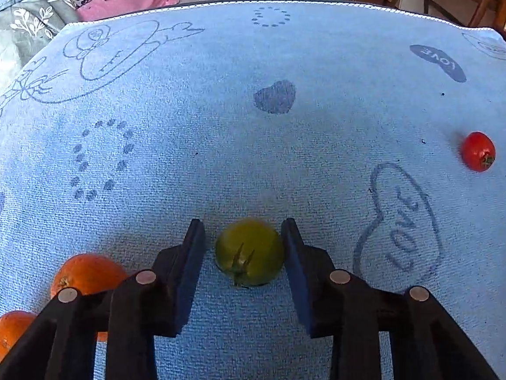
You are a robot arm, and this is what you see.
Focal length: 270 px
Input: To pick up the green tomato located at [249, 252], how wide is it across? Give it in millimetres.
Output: Approximately 29 mm
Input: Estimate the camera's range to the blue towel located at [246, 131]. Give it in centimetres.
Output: Approximately 17.1 cm
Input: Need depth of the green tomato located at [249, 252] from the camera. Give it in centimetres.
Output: Approximately 10.1 cm
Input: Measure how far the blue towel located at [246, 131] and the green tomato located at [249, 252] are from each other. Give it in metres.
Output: Approximately 0.088 m
